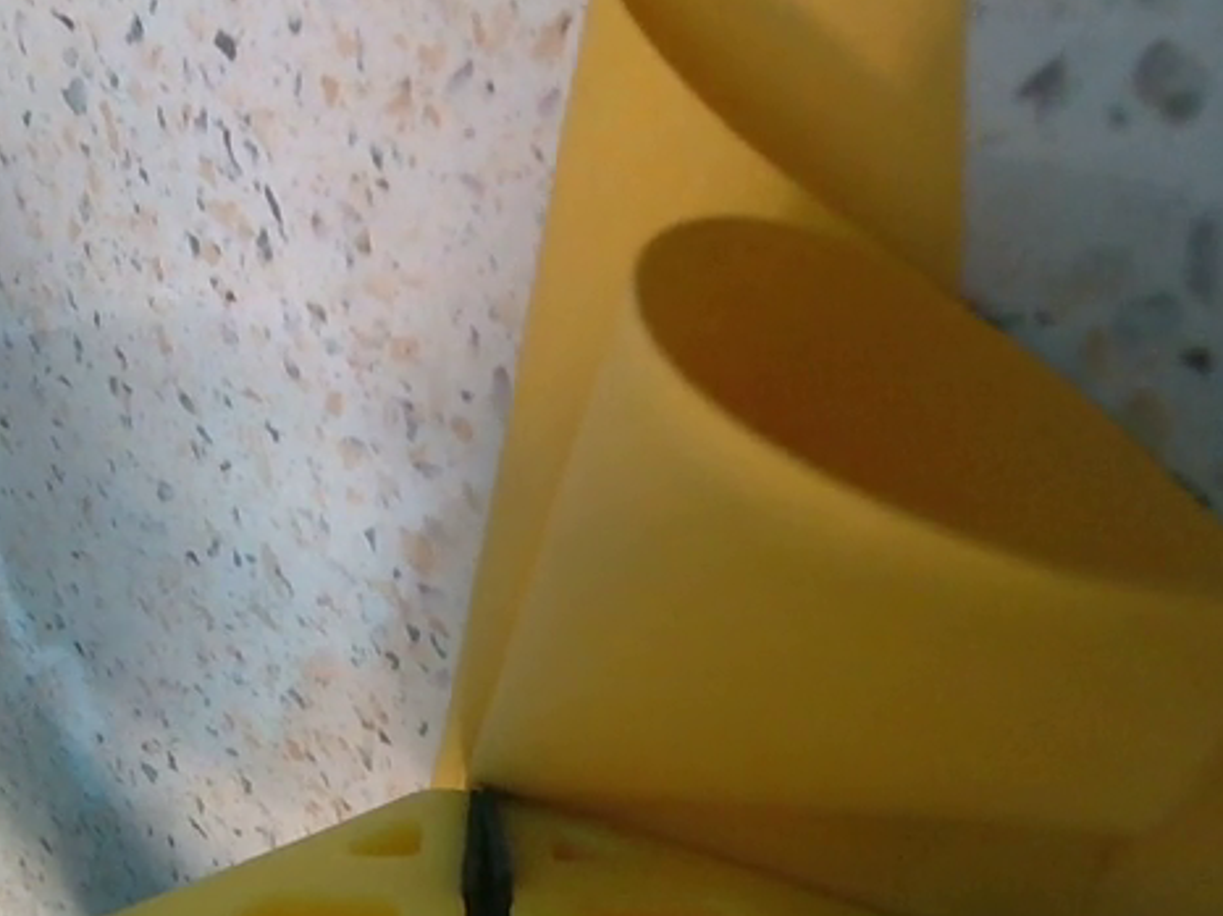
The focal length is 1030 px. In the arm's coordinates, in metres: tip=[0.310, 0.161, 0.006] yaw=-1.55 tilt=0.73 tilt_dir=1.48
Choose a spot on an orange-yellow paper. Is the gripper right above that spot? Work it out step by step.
Orange-yellow paper: at (825, 565)
Spot straight below the gripper: (501, 830)
Gap right in the picture ≈ 0.030 m
Gap up in the picture ≈ 0.041 m
Picture right, in the arm's axes = (cos(yaw), sin(yaw)) = (cos(-1.55), sin(-1.55)) = (0.021, -1.000)
Picture up, in the arm's axes = (-sin(yaw), cos(yaw)) = (1.000, 0.021)
Move = gap right × picture right + gap up × picture up = 0.030 × (0.021, -1.000) + 0.041 × (1.000, 0.021) = (0.042, -0.029) m
Goal = tip + move = (0.310, 0.161) + (0.042, -0.029) = (0.352, 0.132) m
Distance to move = √(0.042² + (-0.029)²) = 0.051 m
Lined up (within 0.02 m)? 0.051 ≥ 0.02, so no
